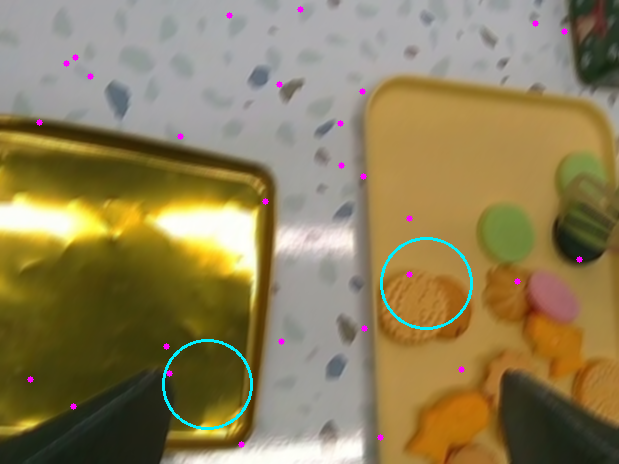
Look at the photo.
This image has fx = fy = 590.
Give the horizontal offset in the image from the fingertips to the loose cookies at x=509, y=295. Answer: right: 4.5 inches
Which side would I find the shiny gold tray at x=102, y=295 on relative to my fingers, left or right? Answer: left
